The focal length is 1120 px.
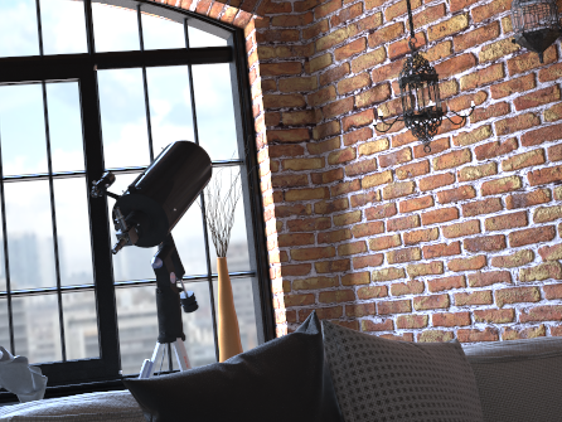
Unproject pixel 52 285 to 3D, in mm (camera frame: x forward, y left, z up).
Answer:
(41755, 8583, -2792)

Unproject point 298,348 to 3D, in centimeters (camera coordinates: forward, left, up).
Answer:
(224, -3, -27)

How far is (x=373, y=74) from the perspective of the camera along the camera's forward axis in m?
4.68

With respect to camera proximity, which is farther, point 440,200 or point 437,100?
point 440,200

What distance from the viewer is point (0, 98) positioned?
42095 mm

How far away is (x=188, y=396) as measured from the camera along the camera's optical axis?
2052 millimetres

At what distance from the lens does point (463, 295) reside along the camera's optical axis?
169 inches

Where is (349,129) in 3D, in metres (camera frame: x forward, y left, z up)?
(4.85, -0.30, 0.36)

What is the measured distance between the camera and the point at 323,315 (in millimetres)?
4968

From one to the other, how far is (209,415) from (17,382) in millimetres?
1625

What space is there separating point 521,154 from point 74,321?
38986 mm

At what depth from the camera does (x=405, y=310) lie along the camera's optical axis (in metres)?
4.59

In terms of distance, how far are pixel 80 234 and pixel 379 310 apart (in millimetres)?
38279

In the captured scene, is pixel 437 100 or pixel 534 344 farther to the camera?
pixel 437 100

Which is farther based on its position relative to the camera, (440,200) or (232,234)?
(232,234)

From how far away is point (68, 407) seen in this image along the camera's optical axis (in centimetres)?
215

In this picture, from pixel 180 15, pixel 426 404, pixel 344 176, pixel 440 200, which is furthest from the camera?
pixel 180 15

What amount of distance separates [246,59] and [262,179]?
0.58 m

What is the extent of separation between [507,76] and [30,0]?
1608 inches

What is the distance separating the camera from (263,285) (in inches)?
202

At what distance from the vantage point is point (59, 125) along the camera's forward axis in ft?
139

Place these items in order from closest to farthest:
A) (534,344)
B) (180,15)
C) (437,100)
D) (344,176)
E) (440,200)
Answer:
(534,344) → (437,100) → (440,200) → (344,176) → (180,15)

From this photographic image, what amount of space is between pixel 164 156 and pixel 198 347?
1520 inches
